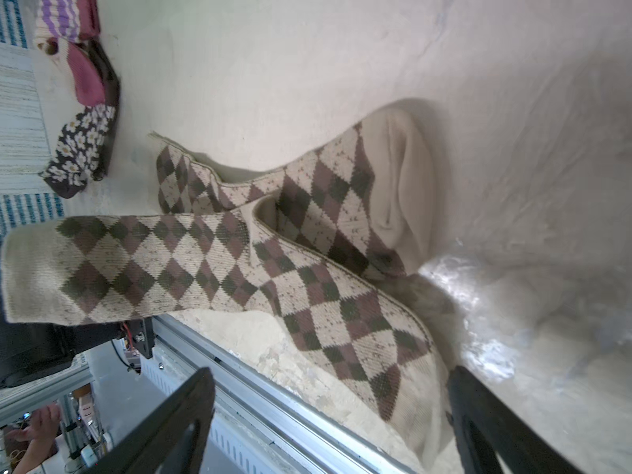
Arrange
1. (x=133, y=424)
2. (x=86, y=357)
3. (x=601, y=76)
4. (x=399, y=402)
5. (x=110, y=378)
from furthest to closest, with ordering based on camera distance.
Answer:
1. (x=86, y=357)
2. (x=110, y=378)
3. (x=133, y=424)
4. (x=399, y=402)
5. (x=601, y=76)

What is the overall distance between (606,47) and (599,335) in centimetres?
9.7

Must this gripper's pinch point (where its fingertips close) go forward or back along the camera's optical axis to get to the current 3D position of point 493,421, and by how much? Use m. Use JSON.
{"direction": "back", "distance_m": 0.027}

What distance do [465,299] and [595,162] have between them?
7.0cm

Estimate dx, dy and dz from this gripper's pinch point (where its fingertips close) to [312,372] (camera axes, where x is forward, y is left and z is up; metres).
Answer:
(0.108, 0.008, -0.046)

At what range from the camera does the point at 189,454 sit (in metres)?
0.085

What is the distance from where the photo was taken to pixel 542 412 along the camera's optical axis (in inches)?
4.52

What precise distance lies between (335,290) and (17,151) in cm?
74.1

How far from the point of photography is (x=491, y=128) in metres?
0.107

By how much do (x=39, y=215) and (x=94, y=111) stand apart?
40.7 cm

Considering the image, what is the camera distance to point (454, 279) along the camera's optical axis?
0.417 feet

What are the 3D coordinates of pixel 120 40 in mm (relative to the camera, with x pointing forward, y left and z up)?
(286, 201, 189)

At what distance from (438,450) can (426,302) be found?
0.243 ft

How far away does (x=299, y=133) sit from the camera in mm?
167

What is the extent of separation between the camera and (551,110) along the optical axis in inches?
3.72

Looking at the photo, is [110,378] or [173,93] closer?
[173,93]

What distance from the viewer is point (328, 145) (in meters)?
0.154

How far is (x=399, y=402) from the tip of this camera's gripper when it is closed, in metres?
0.075

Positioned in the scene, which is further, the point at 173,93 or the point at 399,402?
the point at 173,93

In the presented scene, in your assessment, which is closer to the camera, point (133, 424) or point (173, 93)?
point (173, 93)

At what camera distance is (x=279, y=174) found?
7.08 inches

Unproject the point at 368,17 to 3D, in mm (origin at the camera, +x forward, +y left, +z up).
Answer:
(129, -26, 100)

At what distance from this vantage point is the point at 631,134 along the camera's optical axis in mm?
83

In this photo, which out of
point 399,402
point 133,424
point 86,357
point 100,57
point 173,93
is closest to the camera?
point 399,402

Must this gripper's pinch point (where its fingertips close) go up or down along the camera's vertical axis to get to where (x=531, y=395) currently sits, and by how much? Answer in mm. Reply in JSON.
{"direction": "down", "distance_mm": 18}

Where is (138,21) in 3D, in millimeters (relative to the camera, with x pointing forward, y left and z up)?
(257, 165, 188)

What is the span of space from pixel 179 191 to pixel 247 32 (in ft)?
0.475
